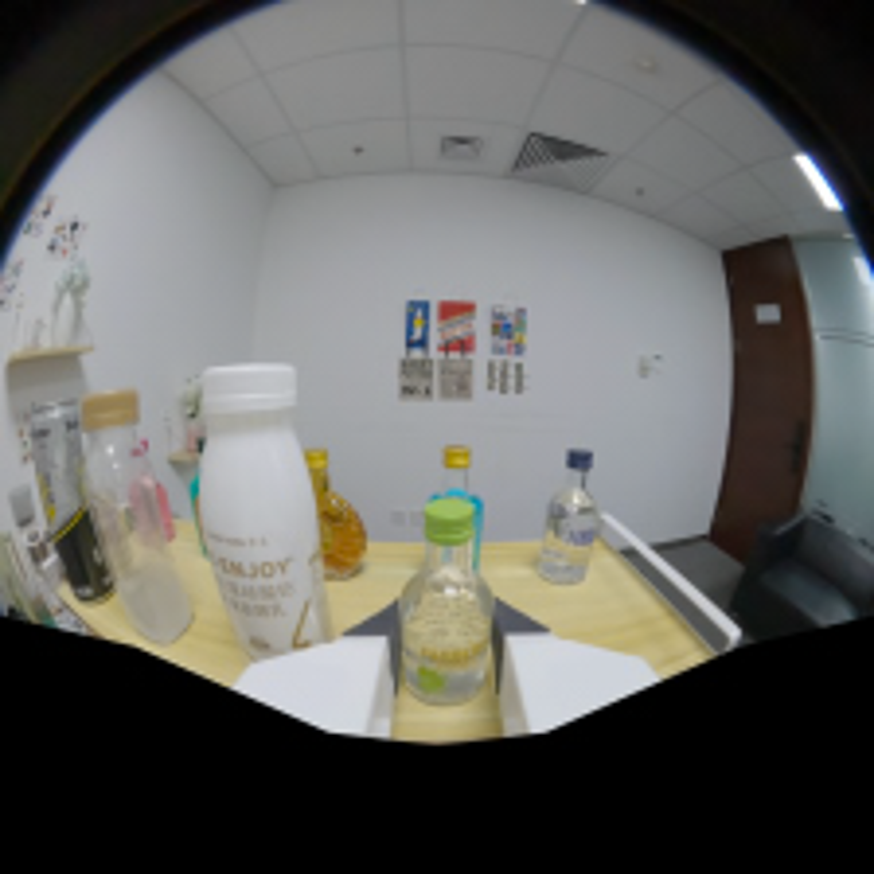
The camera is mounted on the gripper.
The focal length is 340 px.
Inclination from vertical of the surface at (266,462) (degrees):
16
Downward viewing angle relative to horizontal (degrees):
9
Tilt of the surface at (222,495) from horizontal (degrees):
79
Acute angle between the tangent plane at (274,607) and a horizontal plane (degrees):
89
